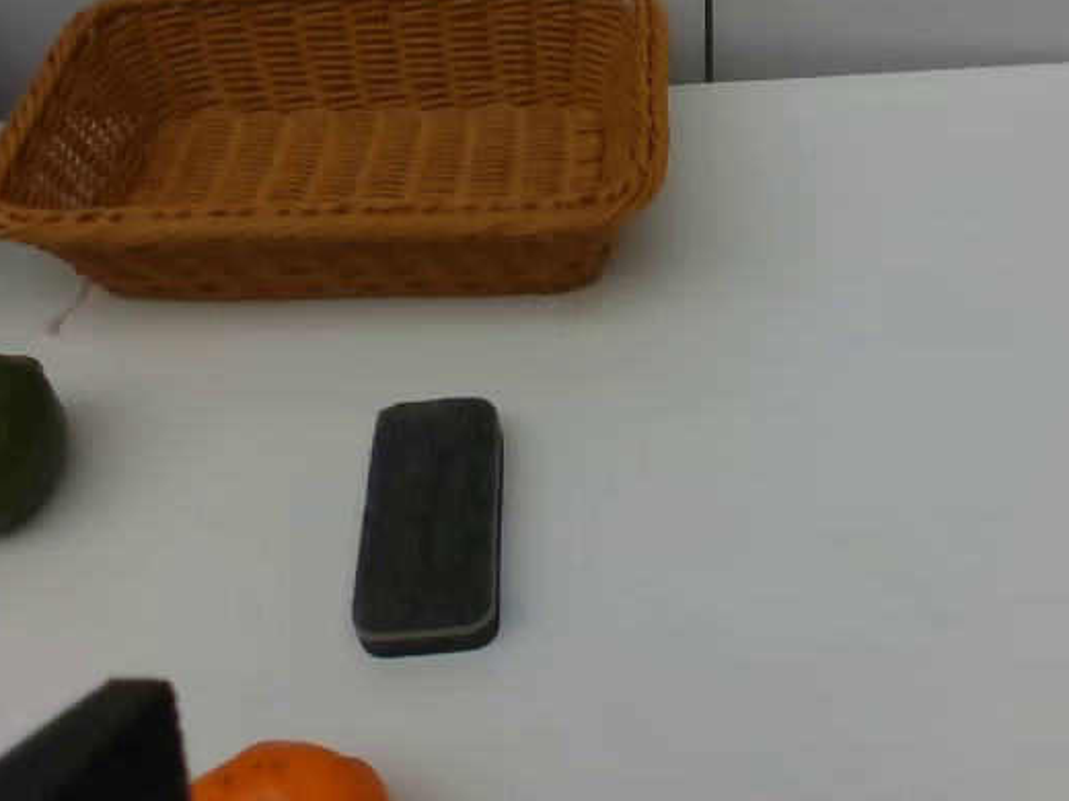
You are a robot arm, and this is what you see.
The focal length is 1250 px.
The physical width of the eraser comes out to 50 mm.
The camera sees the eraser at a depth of 451 mm.
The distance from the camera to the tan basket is 518 mm.
